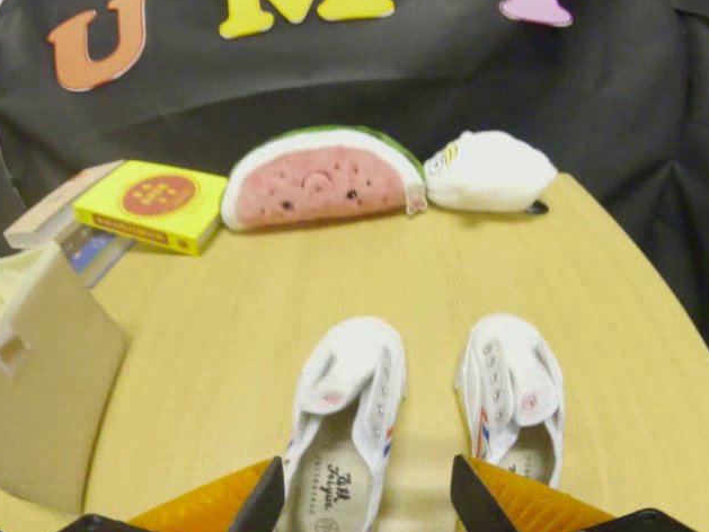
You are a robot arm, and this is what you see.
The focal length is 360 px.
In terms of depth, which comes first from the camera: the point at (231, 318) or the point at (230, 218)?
Between the point at (231, 318) and the point at (230, 218), the one that comes first in depth is the point at (231, 318).
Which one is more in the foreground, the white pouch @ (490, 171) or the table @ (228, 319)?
Between the white pouch @ (490, 171) and the table @ (228, 319), the one closer to the camera is the table.
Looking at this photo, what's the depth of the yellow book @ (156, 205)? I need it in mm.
Measured from the camera, the yellow book @ (156, 205) is 512 mm away.
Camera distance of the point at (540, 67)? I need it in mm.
The camera depth at the point at (540, 67) is 586 mm.
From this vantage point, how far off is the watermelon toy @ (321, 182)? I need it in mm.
The watermelon toy @ (321, 182) has a depth from the camera of 477 mm.
